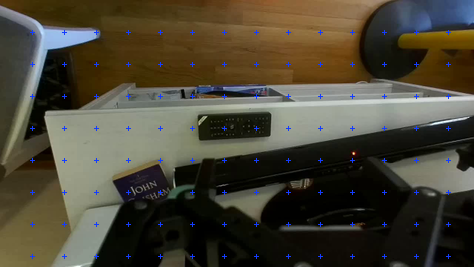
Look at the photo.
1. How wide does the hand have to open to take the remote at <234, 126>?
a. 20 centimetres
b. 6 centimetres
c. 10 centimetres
b
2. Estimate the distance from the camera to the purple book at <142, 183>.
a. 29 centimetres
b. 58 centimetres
b
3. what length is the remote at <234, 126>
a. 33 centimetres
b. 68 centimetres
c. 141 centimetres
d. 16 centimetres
d
